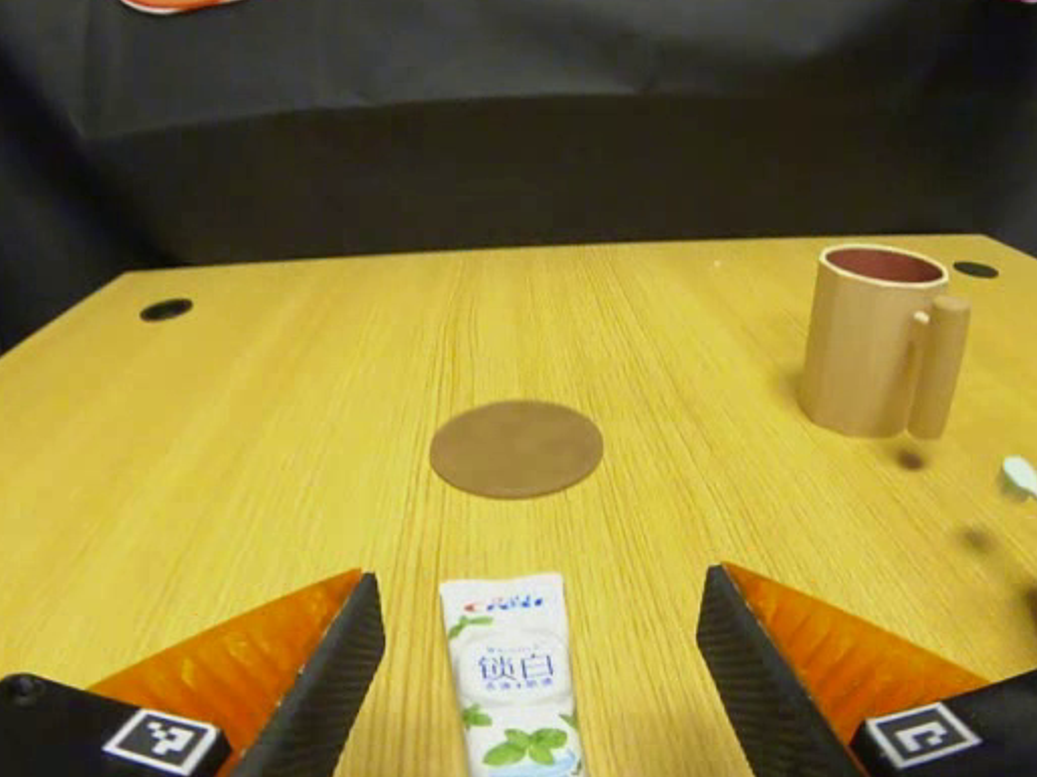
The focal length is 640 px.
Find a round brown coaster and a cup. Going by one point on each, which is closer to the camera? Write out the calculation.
Round brown coaster: pixel (521, 447), depth ~ 33.2 cm
Cup: pixel (888, 325), depth ~ 28.5 cm
Comparison: 28.5 < 33.2
Closer: cup
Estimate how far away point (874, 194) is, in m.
0.666
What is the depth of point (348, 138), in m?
0.593
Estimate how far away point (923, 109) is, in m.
0.620
